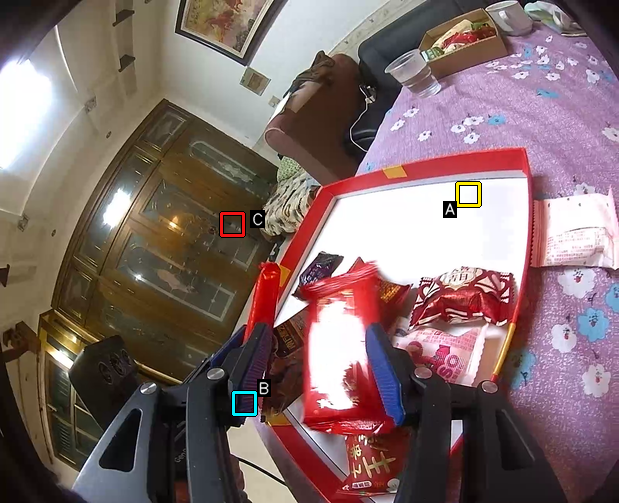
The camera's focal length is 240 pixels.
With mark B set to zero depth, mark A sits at 0.087 metres.
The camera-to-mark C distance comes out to 2.950 metres.
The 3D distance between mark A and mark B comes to 0.203 metres.
